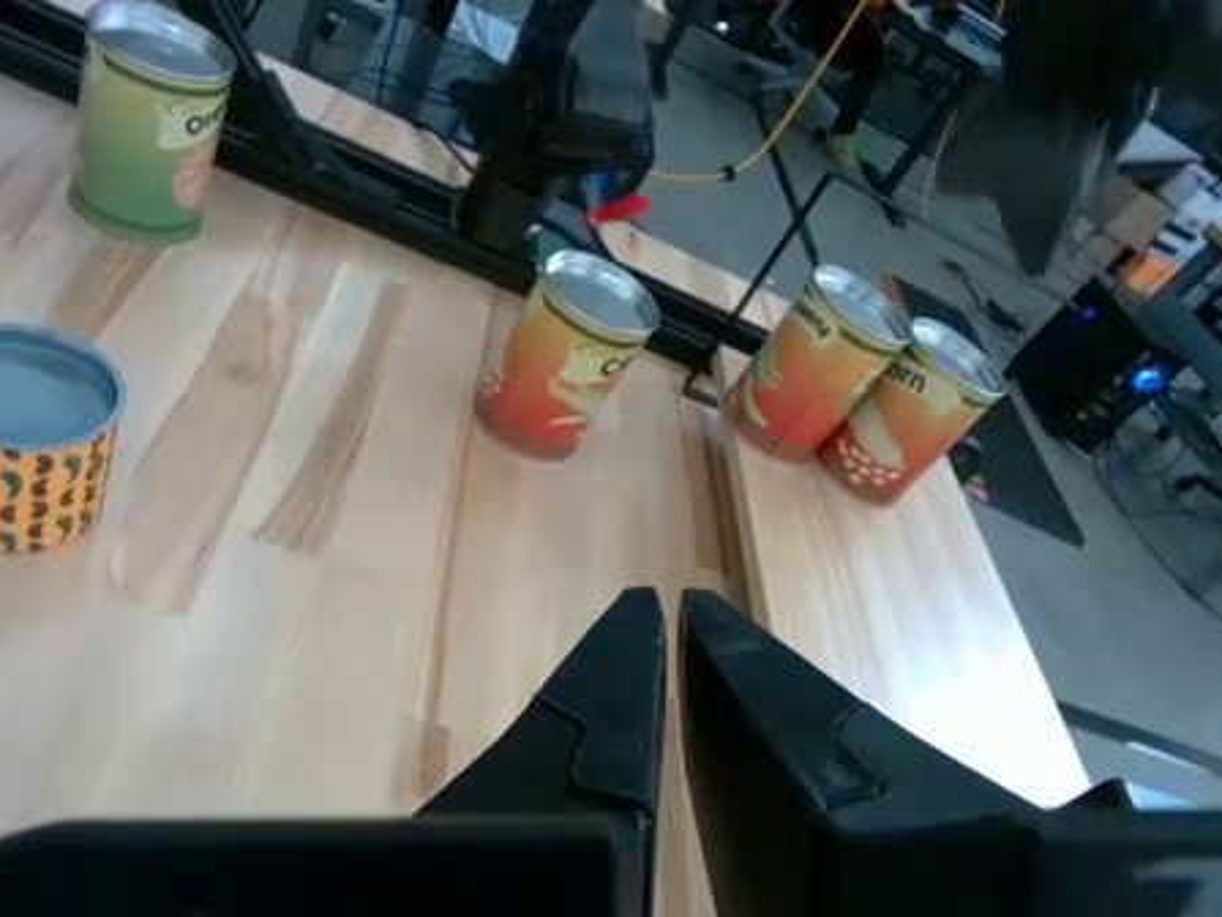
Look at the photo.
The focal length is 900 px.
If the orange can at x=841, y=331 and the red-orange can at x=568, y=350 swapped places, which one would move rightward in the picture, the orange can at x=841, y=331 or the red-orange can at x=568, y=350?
the red-orange can
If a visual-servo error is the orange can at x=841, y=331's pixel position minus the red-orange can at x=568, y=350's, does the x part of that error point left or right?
right
